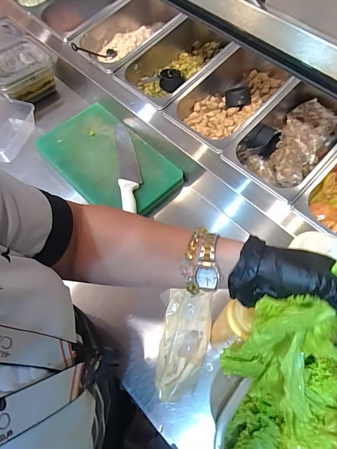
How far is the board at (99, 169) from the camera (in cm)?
75.3
